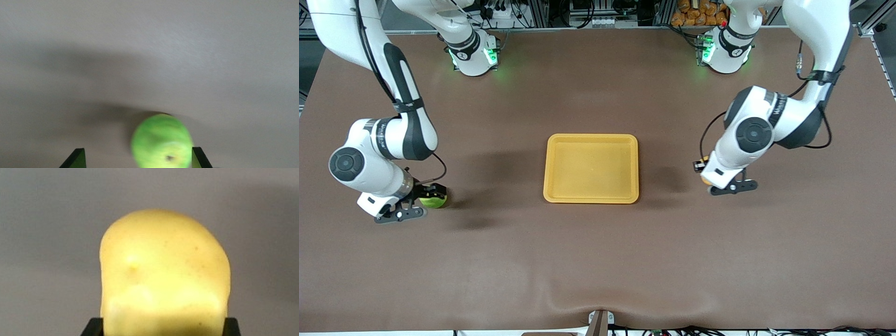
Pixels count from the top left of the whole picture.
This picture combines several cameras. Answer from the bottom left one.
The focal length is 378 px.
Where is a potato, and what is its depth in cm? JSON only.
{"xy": [162, 315], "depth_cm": 13.4}
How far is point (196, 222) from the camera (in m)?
0.150
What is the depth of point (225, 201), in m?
0.286
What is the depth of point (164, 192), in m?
0.288
